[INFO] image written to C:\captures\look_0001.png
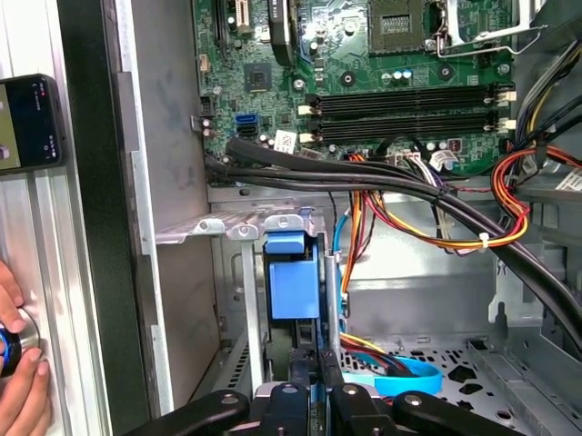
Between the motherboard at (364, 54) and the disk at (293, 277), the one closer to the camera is the disk.
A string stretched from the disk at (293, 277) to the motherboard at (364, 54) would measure 206mm.
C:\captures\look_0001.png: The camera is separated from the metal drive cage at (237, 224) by 163mm.
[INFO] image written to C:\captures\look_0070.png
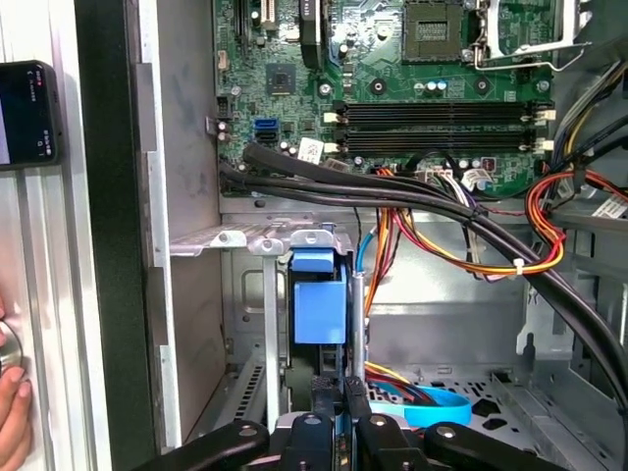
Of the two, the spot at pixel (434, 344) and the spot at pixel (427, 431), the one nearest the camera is the spot at pixel (427, 431).
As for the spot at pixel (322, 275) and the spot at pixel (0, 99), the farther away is the spot at pixel (0, 99).
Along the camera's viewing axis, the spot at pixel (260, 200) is 310mm out.
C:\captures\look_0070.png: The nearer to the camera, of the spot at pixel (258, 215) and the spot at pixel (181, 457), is the spot at pixel (181, 457).
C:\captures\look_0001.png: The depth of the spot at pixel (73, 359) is 357mm.
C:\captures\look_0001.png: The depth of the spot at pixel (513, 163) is 273mm.
